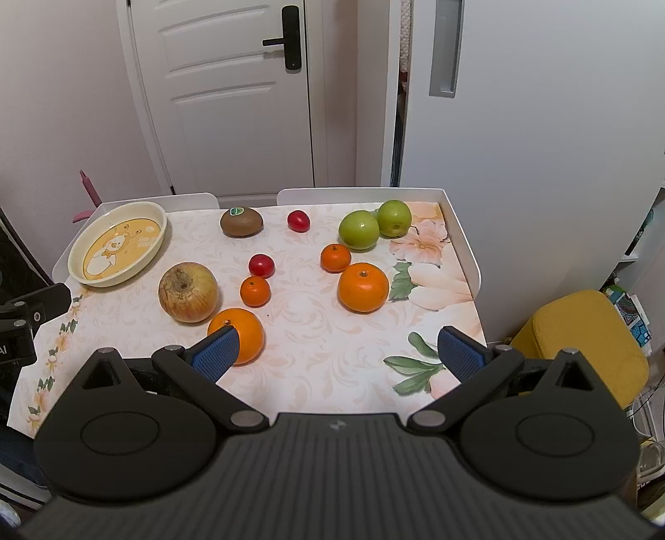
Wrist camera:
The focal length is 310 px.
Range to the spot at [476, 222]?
Estimated at 612 mm.
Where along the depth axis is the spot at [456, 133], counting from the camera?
It's about 471 mm away.
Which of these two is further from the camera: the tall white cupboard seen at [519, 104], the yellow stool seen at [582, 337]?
The yellow stool sits farther back.
